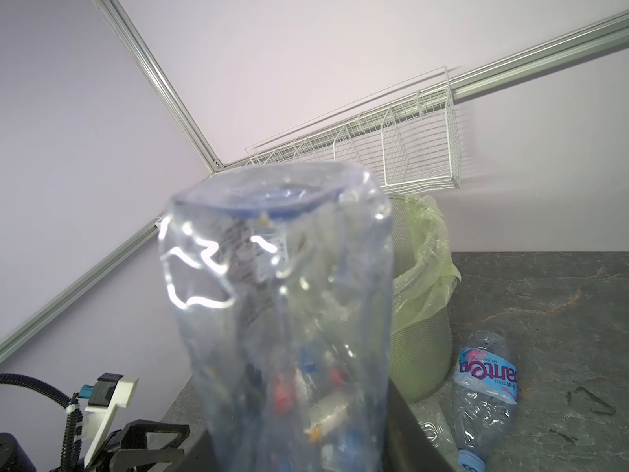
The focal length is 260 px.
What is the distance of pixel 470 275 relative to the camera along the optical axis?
63.0 centimetres

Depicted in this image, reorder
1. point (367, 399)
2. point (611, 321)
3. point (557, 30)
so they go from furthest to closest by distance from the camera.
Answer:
point (611, 321) > point (557, 30) > point (367, 399)

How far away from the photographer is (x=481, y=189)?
58.0cm

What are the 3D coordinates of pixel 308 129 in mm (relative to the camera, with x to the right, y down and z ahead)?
(-16, -255, 669)

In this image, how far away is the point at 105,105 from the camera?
697 mm

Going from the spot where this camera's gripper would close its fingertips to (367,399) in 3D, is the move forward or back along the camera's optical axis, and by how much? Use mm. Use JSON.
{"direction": "back", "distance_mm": 33}

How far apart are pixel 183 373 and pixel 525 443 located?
829 millimetres

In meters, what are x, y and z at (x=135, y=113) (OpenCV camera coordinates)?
(-0.522, -0.333, 0.753)

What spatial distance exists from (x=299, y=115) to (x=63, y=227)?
624 millimetres

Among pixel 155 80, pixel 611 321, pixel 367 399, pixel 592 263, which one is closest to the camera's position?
pixel 367 399

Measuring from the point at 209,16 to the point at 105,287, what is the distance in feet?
2.227

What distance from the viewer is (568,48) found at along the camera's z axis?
375mm

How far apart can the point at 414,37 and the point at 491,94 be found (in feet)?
0.550

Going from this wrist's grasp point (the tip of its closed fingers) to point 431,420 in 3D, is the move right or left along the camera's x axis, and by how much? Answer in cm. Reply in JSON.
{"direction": "right", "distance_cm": 20.1}

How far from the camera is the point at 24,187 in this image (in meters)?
0.578

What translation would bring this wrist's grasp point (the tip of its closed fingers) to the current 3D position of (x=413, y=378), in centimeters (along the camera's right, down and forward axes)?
(16.8, 17.6, 35.7)

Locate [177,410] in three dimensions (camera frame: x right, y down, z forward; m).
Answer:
(-0.376, 0.445, 0.736)

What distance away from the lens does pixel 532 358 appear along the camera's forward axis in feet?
1.517

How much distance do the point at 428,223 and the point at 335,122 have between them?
1.152 ft

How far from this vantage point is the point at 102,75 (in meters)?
0.695

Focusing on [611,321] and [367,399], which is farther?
[611,321]

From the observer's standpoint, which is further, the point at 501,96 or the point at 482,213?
the point at 482,213

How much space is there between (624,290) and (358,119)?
57.0 cm

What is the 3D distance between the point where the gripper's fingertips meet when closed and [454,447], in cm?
47.2

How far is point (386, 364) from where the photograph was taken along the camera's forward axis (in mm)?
72

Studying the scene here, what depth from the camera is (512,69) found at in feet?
1.374

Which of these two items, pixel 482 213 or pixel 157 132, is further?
pixel 157 132
